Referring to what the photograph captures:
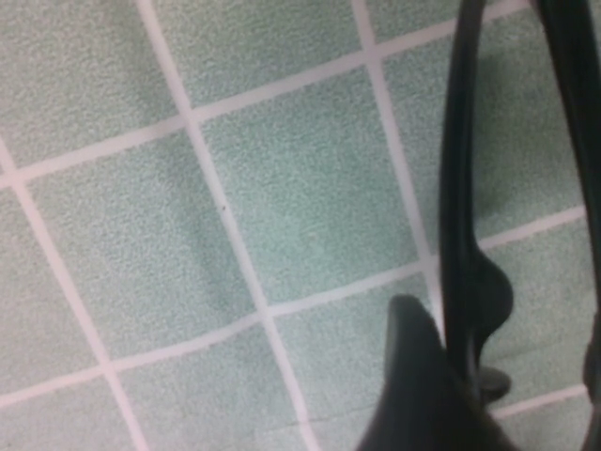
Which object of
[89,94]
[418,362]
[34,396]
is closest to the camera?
[418,362]

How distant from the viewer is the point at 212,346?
0.132 m

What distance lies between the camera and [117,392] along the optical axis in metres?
0.134

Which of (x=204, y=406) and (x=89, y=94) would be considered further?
(x=204, y=406)

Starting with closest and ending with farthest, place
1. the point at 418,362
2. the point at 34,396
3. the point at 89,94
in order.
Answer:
the point at 418,362
the point at 89,94
the point at 34,396

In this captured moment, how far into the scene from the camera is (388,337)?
0.127 m

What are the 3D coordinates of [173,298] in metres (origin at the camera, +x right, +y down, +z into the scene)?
(-0.027, 0.015, 0.127)

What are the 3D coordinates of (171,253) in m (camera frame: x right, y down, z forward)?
(-0.026, 0.005, 0.124)

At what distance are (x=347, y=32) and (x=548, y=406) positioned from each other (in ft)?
0.342

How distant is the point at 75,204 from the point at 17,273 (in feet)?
0.068

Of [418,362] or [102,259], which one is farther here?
[102,259]

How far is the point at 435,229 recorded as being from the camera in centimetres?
12.6

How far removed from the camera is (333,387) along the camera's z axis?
0.451ft

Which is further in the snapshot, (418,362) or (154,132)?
(154,132)

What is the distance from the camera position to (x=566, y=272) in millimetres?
132

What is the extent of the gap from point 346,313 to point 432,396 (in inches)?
2.13

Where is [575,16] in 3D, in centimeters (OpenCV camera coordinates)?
(5.6, -4.2, 11.2)

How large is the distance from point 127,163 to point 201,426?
0.066 meters

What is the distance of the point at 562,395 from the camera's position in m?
0.143

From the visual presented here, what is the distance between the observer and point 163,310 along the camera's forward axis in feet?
0.420

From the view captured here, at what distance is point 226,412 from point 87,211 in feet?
0.190

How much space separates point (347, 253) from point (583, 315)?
0.060 metres

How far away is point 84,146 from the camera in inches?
4.54
